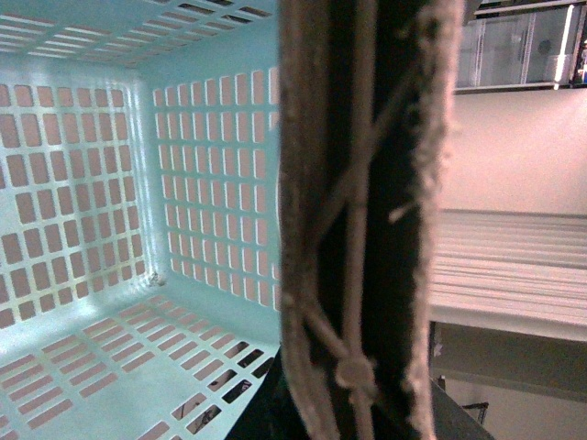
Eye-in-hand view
Is it the case that the point at (149, 395) is closer to the camera than the point at (113, 240)?
Yes.

Give me the depth of the point at (196, 209). Roughly is fine.
0.32m.

Camera-to-point at (167, 390) range? Roughly is fine.
0.26m.

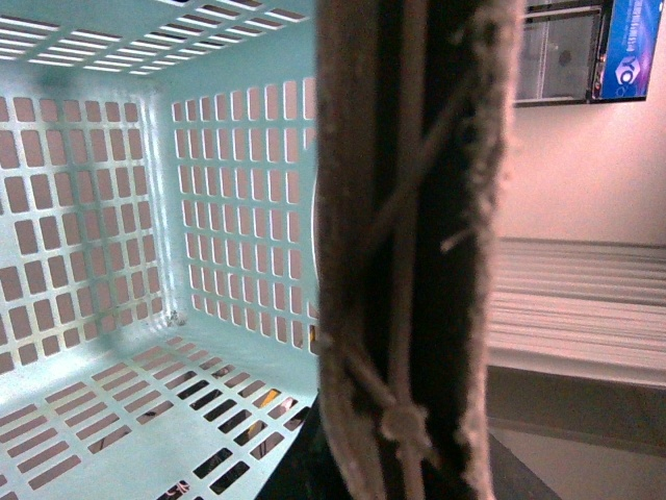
Give me the depth of the point at (249, 331). Roughly is fine.
0.34m.

Camera-to-basket at (104, 207) range? Roughly is fine.
0.30m.

